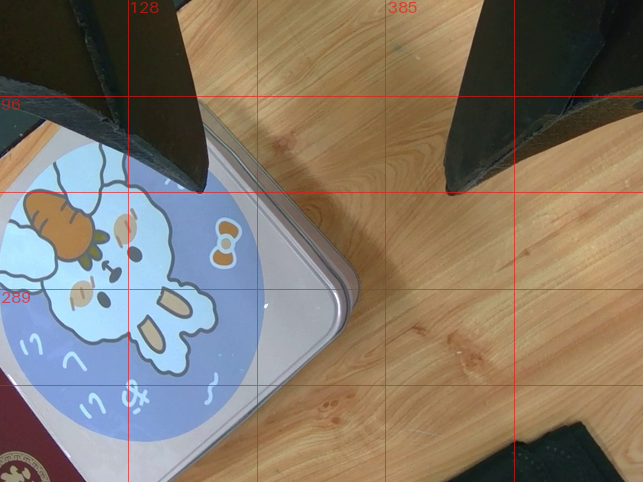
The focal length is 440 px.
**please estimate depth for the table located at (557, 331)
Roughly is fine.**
~10 inches

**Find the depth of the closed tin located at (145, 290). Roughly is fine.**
~9 inches

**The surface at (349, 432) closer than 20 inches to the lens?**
Yes

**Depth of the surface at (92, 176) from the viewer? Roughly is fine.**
~9 inches

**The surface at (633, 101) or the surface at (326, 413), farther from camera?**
The surface at (326, 413)

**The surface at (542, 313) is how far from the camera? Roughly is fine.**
~10 inches

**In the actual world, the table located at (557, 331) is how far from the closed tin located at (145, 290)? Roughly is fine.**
~9 inches

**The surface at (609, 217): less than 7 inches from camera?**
No

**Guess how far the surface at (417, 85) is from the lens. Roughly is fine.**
~10 inches

